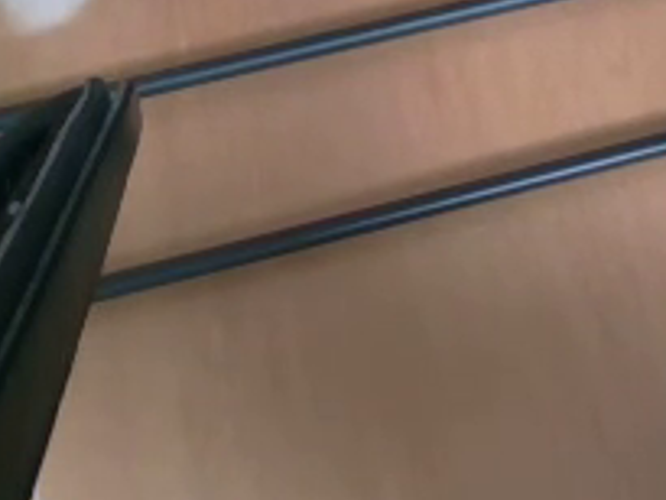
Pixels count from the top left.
**Question:** From where this photo was taken, how far away is the point at x=50, y=43? I need it in centimetres.
**Answer:** Approx. 95.2cm.

**Question:** From where this photo was taken, how far away is the point at x=456, y=329? I need it in centimetres.
**Answer:** Approx. 83.6cm.

**Question:** From where this photo was taken, how far away is the point at x=479, y=102? I need it in centimetres.
**Answer:** Approx. 90.0cm.

**Question:** From where this photo was taken, how far away is the point at x=290, y=79? I need it in centimetres.
**Answer:** Approx. 92.2cm.

**Question:** From where this photo was taken, how far away is the point at x=316, y=400? I need it in centimetres.
**Answer:** Approx. 82.7cm.

**Question:** From where this photo was taken, how far away is the point at x=586, y=53? I need it in centimetres.
**Answer:** Approx. 90.8cm.

**Question:** Using depth, how far is the point at x=586, y=53 from the point at x=316, y=400? I need it in centimetres.
**Answer:** Approx. 37.8cm.

**Question:** dist the point at x=456, y=329 to the point at x=479, y=102? I need it in centimetres.
**Answer:** Approx. 20.1cm.

